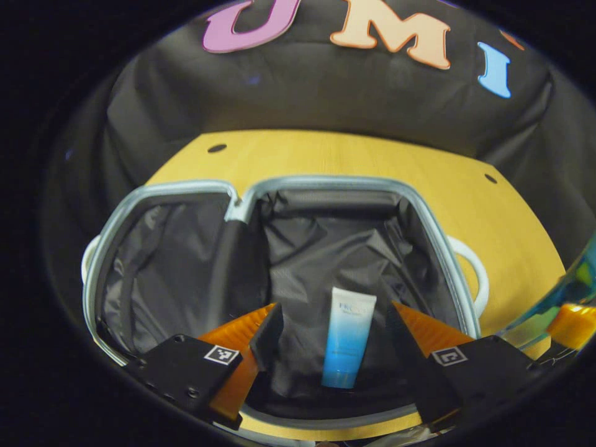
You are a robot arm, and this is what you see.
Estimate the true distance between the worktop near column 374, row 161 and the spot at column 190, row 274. 17.4 inches.
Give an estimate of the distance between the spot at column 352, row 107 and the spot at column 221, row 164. 14.7 inches.
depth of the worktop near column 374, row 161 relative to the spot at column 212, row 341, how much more 13.5 inches.
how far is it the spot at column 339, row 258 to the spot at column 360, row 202 3.4 inches.
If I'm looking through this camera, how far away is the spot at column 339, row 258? 9.4 inches.
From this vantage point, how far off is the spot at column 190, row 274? 8.2 inches.
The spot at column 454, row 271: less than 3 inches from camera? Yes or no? No.
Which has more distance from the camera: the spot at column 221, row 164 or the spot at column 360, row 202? The spot at column 221, row 164.
